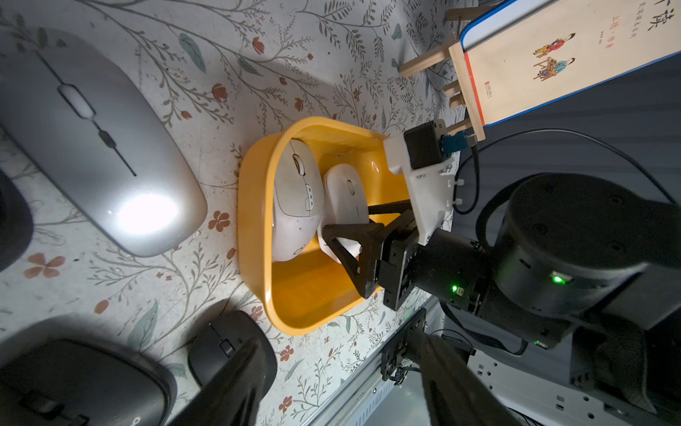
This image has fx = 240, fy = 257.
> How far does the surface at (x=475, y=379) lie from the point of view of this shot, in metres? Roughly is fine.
0.07 metres
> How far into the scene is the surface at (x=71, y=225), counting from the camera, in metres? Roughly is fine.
0.13 metres
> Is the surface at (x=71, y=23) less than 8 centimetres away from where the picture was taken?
Nope
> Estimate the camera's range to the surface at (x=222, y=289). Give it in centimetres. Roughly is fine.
20 centimetres
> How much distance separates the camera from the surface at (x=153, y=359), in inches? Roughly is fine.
7 inches
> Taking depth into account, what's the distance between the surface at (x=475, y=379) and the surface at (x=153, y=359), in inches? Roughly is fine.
8 inches
